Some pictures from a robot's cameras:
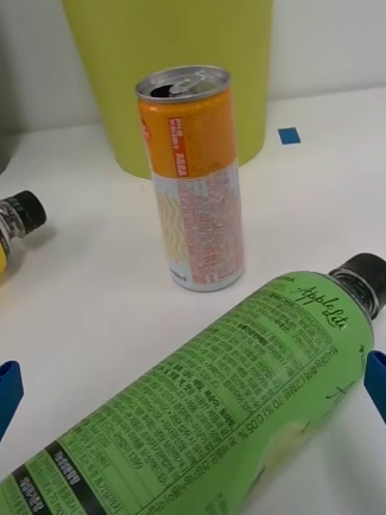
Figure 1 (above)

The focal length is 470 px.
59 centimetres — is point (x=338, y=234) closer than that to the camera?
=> yes
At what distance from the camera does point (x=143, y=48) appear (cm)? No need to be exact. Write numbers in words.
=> thirty-five centimetres
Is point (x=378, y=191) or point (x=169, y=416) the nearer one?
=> point (x=169, y=416)
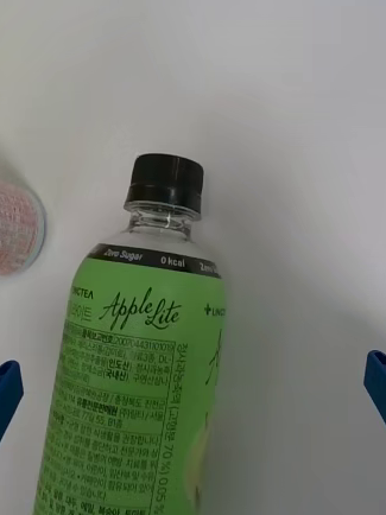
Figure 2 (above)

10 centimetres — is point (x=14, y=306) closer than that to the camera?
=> no
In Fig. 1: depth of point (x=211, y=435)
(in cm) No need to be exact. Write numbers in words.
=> seventeen centimetres
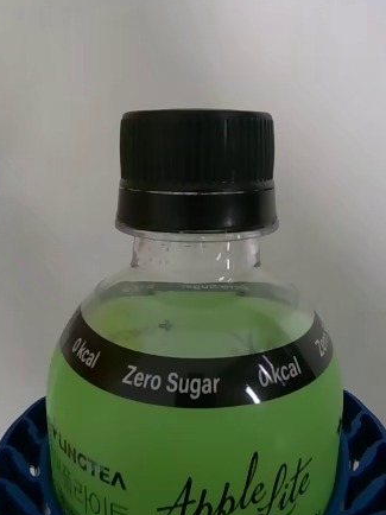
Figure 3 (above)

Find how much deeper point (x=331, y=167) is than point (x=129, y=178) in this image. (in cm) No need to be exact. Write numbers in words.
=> seven centimetres
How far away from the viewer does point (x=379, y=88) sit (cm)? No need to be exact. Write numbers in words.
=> sixteen centimetres
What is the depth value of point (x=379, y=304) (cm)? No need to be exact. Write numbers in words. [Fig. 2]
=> twenty centimetres
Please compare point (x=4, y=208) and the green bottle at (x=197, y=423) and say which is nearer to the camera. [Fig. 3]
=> the green bottle at (x=197, y=423)
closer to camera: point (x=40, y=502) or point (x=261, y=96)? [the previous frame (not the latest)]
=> point (x=40, y=502)
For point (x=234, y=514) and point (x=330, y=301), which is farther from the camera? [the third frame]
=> point (x=330, y=301)
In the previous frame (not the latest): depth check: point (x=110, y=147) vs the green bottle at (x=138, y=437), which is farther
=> point (x=110, y=147)
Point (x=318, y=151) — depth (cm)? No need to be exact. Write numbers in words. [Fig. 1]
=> forty-four centimetres
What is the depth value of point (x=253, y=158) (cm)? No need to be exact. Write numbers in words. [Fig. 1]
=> forty-five centimetres
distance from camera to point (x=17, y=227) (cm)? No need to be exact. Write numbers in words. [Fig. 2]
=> twenty-three centimetres
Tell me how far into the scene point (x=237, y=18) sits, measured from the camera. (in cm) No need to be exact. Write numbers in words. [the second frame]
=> twenty-three centimetres
